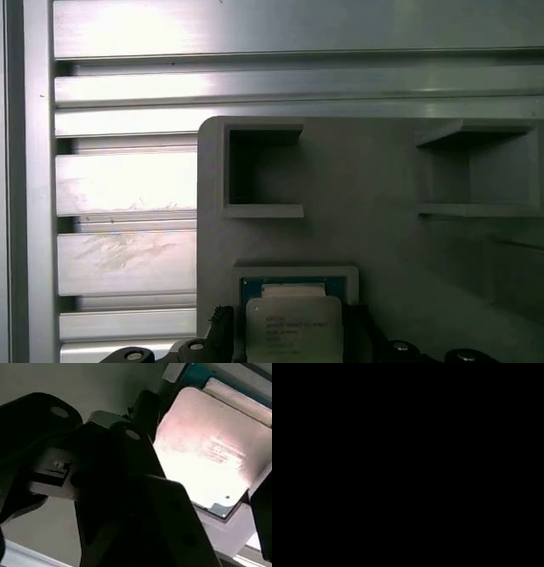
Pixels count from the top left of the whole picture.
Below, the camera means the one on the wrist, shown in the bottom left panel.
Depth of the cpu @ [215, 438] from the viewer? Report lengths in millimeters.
139 millimeters
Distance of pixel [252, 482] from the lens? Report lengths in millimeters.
147 millimeters
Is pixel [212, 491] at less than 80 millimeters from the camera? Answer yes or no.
No
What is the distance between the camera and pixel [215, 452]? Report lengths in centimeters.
14.2 centimeters
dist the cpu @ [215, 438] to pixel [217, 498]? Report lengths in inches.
1.1 inches
